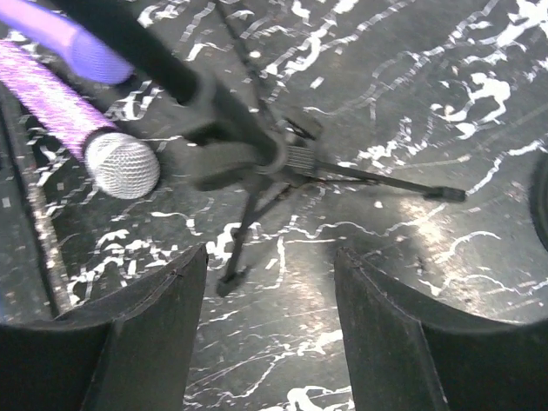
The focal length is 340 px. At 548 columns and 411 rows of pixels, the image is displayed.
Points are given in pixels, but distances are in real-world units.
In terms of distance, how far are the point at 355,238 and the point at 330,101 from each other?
0.337 feet

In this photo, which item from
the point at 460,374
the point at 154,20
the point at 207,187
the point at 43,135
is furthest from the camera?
the point at 43,135

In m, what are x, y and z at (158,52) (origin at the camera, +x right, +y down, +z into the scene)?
(-0.027, -0.037, 0.081)

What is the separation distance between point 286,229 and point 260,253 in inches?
1.09

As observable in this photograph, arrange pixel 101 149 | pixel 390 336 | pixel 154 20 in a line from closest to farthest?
pixel 390 336
pixel 101 149
pixel 154 20

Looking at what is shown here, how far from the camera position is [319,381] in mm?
240

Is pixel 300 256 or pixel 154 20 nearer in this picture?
pixel 300 256

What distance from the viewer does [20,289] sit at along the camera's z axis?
34.9 centimetres

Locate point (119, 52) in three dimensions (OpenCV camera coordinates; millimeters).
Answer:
(-34, -34, 75)

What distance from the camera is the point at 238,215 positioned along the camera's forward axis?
0.270 m

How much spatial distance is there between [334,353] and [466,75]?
0.685 feet

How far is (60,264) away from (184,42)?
24.4 cm

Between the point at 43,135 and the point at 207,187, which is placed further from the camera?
the point at 43,135

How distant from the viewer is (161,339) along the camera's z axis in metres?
0.090

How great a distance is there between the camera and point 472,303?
0.213 metres

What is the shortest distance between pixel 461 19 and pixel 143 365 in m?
0.271

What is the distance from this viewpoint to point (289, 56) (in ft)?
0.877

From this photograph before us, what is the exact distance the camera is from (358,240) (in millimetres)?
239

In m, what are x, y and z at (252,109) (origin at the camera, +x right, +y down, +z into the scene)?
(-0.017, -0.077, 0.274)

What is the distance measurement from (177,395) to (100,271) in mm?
244

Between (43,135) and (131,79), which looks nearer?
(131,79)

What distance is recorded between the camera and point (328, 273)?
244 mm

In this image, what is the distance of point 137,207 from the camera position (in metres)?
0.304
